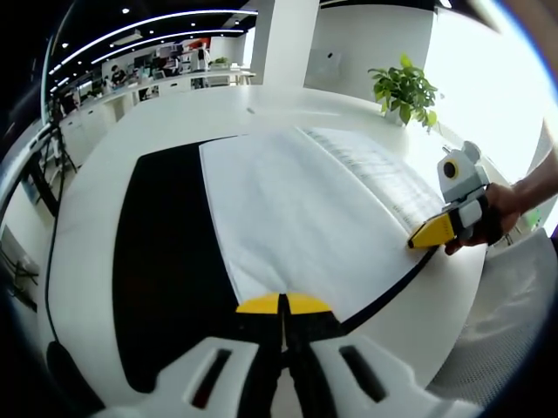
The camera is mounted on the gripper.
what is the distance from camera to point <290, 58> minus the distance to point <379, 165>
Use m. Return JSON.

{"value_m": 1.828}

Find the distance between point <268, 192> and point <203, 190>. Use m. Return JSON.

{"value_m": 0.073}

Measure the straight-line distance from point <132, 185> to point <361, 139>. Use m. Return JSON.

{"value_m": 0.436}

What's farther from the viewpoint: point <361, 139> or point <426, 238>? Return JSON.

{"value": "point <361, 139>"}

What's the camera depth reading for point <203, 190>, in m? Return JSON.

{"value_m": 0.193}

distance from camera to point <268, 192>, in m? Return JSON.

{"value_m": 0.198}

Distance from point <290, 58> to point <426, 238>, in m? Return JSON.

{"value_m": 3.036}

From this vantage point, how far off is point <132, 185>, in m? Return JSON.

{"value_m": 0.185}

